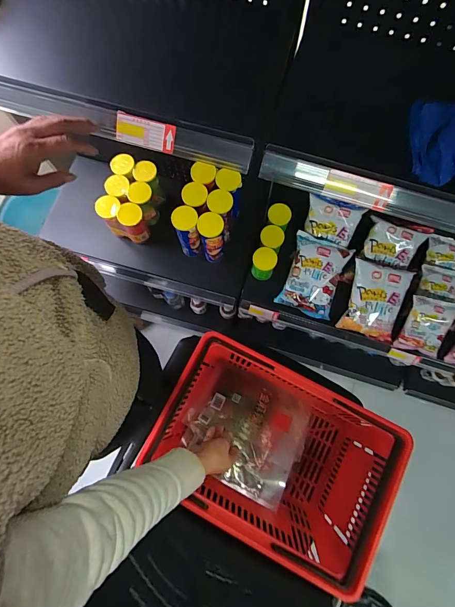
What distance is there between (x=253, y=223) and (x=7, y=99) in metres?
0.678

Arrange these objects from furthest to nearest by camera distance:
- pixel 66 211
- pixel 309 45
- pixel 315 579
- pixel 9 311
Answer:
pixel 66 211, pixel 315 579, pixel 309 45, pixel 9 311

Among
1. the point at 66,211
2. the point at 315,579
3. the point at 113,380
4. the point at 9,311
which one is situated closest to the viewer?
the point at 9,311

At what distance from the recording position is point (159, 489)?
471mm

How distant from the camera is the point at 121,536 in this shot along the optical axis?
0.387 metres

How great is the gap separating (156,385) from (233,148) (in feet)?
1.823

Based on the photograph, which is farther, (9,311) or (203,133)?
(203,133)

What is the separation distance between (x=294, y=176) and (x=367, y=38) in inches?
10.65

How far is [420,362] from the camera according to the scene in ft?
3.214

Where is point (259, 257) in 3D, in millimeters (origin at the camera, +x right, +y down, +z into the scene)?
(92, -132, 933)

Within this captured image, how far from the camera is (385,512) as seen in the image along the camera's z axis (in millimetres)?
628

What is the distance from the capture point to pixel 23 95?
0.495 meters

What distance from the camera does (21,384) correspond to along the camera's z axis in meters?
0.242

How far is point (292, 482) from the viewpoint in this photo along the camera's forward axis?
871 mm

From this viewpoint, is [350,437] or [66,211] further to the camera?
[66,211]

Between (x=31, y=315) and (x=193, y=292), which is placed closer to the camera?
(x=31, y=315)

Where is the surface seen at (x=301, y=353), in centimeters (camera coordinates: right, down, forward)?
(28.9, 19.0, 129.1)

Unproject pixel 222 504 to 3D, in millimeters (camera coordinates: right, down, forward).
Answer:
(-10, 411, 693)

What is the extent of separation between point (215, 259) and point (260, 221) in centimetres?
18.5

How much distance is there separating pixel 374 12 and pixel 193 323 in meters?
1.058

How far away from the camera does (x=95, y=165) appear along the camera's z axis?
107.6 centimetres

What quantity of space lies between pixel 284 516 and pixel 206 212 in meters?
0.752

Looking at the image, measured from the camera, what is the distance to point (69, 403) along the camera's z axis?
0.965ft
